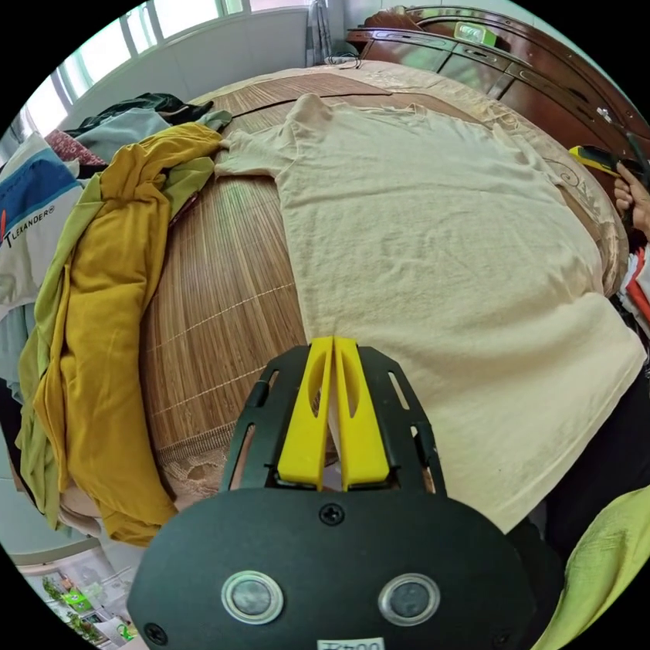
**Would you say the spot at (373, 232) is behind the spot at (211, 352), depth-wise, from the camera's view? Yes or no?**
yes

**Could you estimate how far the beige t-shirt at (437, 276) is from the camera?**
It's about 24.9 cm away.

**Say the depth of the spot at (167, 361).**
23.9 cm, roughly.

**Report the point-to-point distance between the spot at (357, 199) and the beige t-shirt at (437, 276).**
My estimate is 17.3 cm.

